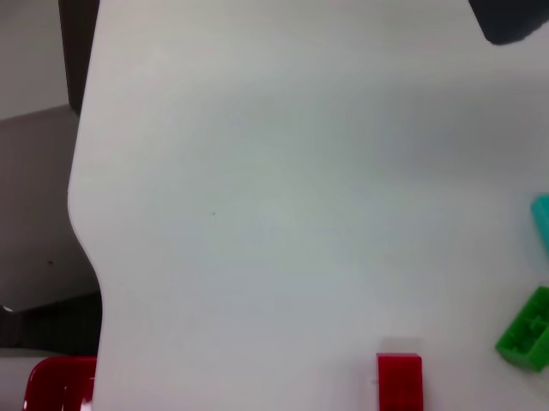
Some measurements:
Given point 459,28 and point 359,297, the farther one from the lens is point 459,28.
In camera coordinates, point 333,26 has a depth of 10.6 in.
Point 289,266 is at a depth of 8.6 in.
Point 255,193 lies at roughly 9.2 in from the camera.
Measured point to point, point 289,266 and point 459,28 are 5.9 in apart.
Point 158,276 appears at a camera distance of 8.7 in.
